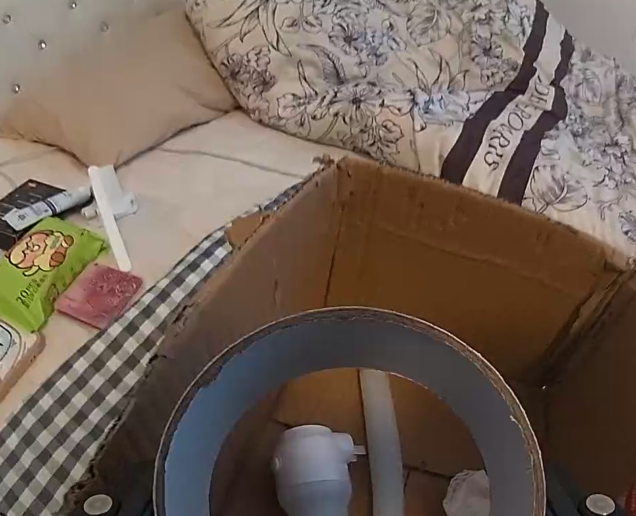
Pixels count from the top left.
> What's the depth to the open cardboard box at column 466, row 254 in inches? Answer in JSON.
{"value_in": 9.9}
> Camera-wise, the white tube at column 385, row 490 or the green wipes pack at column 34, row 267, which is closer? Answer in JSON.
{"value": "white tube"}
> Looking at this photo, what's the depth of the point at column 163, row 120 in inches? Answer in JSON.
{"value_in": 23.2}
